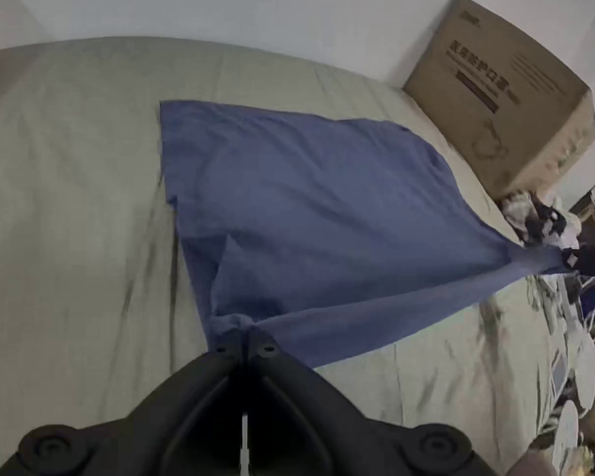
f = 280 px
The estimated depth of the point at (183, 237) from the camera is 291 mm.
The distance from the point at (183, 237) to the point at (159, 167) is 117 mm.
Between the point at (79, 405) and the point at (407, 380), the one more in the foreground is the point at (79, 405).
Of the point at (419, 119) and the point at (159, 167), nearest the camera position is the point at (159, 167).
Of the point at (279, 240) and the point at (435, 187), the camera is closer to the point at (279, 240).
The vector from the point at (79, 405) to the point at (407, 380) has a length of 354 mm.
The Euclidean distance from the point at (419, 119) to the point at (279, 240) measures 798 mm.
